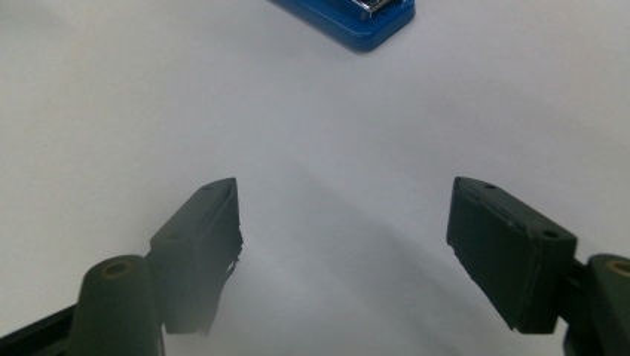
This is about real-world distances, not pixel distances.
How far is pixel (437, 298) from pixel (15, 116)? Round it.

24 cm

I'd like to know the distance between pixel (238, 315) and pixel (538, 46). Round it.

20 cm

distance from camera to pixel (131, 86)? Round it.

18 cm

So is pixel (21, 27) further from the camera than 40 cm, would you say?

no

I need to know: is pixel (238, 315) nearer the camera than pixel (462, 49) is?

yes

